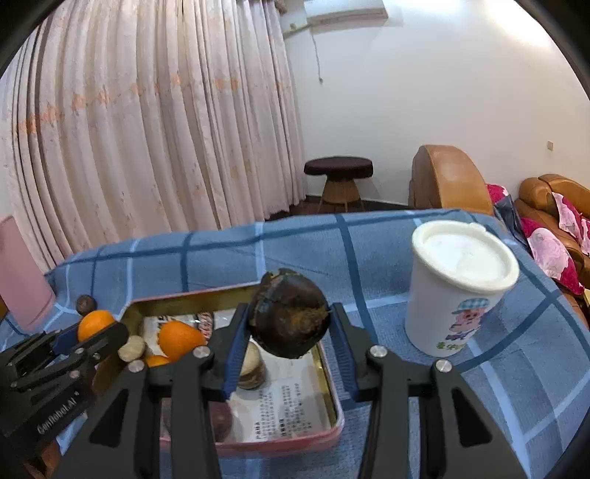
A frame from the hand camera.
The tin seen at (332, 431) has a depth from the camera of 0.1 meters.
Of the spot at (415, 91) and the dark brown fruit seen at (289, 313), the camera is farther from the spot at (415, 91).
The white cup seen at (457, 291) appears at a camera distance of 0.1 meters.
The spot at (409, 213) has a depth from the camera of 0.3 meters.
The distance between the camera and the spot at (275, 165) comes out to 2.0 meters.
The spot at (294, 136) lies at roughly 2.1 meters from the camera.
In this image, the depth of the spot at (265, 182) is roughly 1.9 meters.
